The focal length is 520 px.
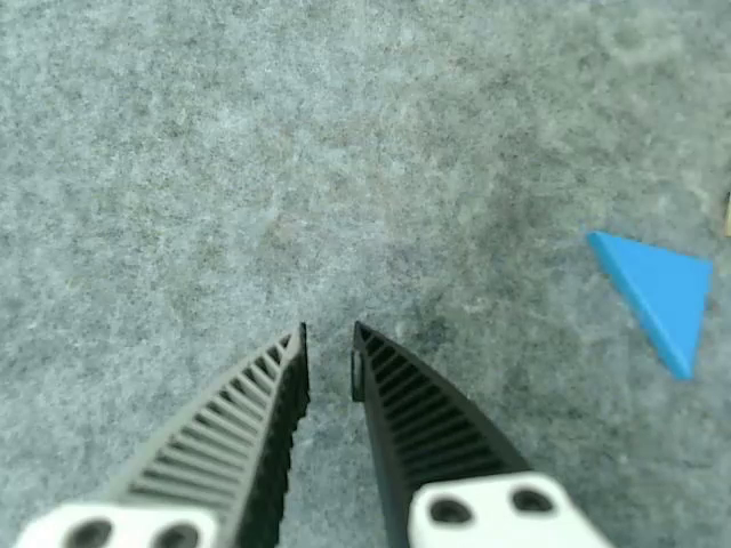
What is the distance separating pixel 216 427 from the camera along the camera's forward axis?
0.305 feet

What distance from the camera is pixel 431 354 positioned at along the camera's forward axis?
5.68 inches

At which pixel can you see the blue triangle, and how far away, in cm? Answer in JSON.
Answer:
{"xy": [657, 287], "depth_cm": 14.4}

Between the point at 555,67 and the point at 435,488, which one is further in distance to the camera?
the point at 555,67

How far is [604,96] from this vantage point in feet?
0.518

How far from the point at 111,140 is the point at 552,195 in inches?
5.15

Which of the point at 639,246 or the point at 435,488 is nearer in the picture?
the point at 435,488

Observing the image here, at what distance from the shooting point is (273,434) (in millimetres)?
94

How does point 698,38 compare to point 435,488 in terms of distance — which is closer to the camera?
point 435,488

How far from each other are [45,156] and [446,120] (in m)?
0.119

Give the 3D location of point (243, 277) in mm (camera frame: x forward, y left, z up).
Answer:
(148, 31, -3)

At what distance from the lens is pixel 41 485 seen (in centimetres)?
13.6

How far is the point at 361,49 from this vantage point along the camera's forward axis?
161 mm

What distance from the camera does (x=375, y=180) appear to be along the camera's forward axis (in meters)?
0.153

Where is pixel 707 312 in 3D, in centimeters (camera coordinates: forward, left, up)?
(14.5, -9.9, -1.2)

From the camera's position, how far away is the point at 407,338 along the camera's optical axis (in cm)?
14.5

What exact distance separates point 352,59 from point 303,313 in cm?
8.0

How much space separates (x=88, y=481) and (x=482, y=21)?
174 mm
